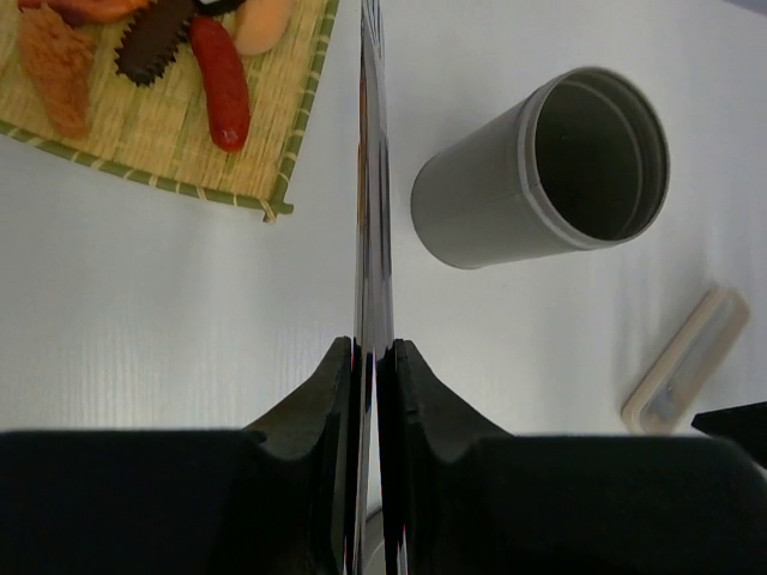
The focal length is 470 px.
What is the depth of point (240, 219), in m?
0.339
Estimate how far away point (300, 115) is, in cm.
35.0
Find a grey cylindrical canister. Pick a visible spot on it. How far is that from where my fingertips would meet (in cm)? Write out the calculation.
Where the fingertips would meet: pixel (379, 352), depth ≈ 14.9 cm
Grey cylindrical canister: pixel (566, 174), depth ≈ 34.4 cm
Forward = object depth - fingertip depth = 34.4 - 14.9 = 19.5 cm
Right of the fingertips ≈ 13.6 cm
Down from the fingertips ≈ -10.6 cm
Straight-line distance = √(forward² + right² + down²) = √(19.5² + 13.6² + (-10.6)²) = 26.0 cm
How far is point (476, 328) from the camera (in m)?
0.407
